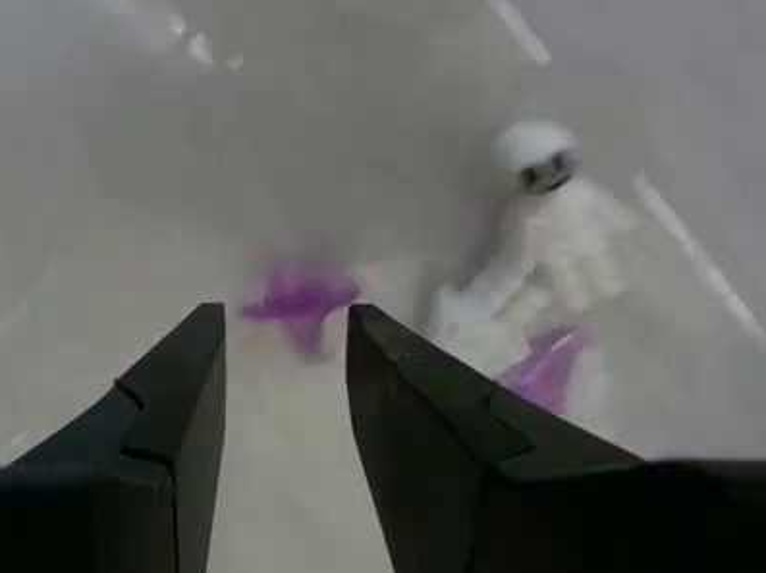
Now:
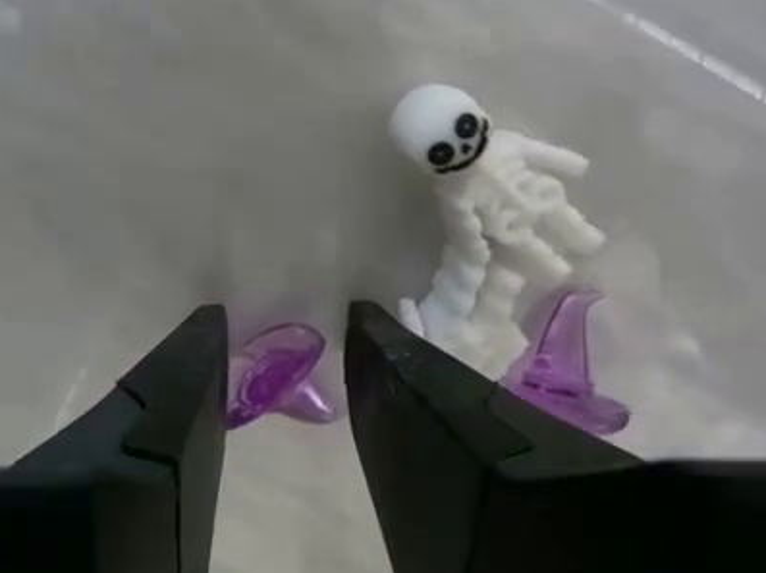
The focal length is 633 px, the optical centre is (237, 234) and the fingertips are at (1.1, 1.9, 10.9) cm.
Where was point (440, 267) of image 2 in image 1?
[484, 270]
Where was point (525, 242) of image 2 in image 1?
[562, 271]
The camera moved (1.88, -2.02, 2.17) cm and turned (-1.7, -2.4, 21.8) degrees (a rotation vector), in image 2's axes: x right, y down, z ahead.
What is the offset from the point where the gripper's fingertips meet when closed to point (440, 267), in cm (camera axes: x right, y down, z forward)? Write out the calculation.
Same point in image 1: (484, 270)
Lens distortion: small
Corrected for the turn = (484, 270) rotated by (1.7, 2.4, -21.8) degrees = (507, 151)
Shift in y = 151 - 267 = -116 px
Pixels from centre = 151 - 234 = -83 px
Depth = (focal length · move down - pixels from centre · move ahead) / shift = (633 · (-2.02) - (-83) · 2.17) / (-116) = (-1278.66 - (-180.11)) / (-116) = -1098.55 / (-116) = 9.5 cm
Right of the camera = (x - centre x) · depth / focal length = (440 - 237) · 9.5 / 633 = 3.0 cm
Down from the camera = (y - centre y) · depth / focal length = (267 - 234) · 9.5 / 633 = 0.5 cm
From the fingertips = (right, down, depth) - fingertips = (3.0, 0.5, 9.5) - (1.1, 1.9, 10.9) = (1.9, -1.4, -1.4) cm
Would closing now pinch that exact spot? maybe
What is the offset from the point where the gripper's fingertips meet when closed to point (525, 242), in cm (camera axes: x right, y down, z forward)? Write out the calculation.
Same point in image 1: (562, 271)
Lens distortion: small
Corrected for the turn = (562, 271) rotated by (1.7, 2.4, -21.8) degrees = (583, 122)
Shift in y = 122 - 242 = -120 px
Pixels from centre = 122 - 234 = -112 px
Depth = (focal length · move down - pixels from centre · move ahead) / shift = (633 · (-2.02) - (-112) · 2.17) / (-120) = (-1278.66 - (-243.04)) / (-120) = -1035.62 / (-120) = 8.6 cm
Right of the camera = (x - centre x) · depth / focal length = (525 - 237) · 8.6 / 633 = 3.9 cm
Down from the camera = (y - centre y) · depth / focal length = (242 - 234) · 8.6 / 633 = 0.1 cm
From the fingertips = (right, down, depth) - fingertips = (3.9, 0.1, 8.6) - (1.1, 1.9, 10.9) = (2.8, -1.8, -2.3) cm
Would closing now pinch that exact spot? no
